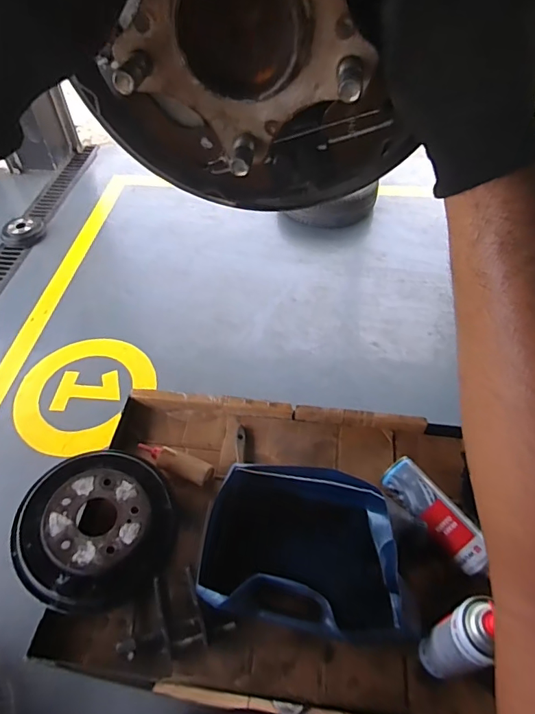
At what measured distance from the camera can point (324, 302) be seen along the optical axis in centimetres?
229.8

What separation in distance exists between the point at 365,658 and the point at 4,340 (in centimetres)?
224.2

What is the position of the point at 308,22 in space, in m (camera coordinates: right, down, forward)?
(0.020, -0.161, 0.218)

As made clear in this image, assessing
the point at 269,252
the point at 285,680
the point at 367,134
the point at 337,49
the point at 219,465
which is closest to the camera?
the point at 337,49

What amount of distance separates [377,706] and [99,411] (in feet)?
5.525

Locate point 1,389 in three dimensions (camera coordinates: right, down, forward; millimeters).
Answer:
(-1222, 150, 2079)

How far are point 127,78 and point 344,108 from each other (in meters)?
0.127

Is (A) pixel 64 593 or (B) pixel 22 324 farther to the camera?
(B) pixel 22 324

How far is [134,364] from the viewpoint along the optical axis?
2118 millimetres

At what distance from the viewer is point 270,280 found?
2424 millimetres

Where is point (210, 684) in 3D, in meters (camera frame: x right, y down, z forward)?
(-0.084, 0.483, 0.667)

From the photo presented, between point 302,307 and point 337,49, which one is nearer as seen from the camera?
point 337,49

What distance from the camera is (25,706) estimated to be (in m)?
1.338

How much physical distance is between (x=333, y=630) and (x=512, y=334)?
58.5cm

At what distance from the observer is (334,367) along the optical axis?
6.722 ft

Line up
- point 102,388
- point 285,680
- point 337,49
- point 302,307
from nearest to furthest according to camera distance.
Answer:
1. point 337,49
2. point 285,680
3. point 102,388
4. point 302,307

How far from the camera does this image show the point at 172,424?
3.091 ft

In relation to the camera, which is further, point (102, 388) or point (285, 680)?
point (102, 388)

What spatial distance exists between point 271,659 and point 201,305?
185.8 cm

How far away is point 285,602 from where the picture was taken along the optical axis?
0.671 m

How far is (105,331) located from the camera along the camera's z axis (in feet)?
7.630

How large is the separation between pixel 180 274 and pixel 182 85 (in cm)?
233.3

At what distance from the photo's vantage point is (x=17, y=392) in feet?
6.790
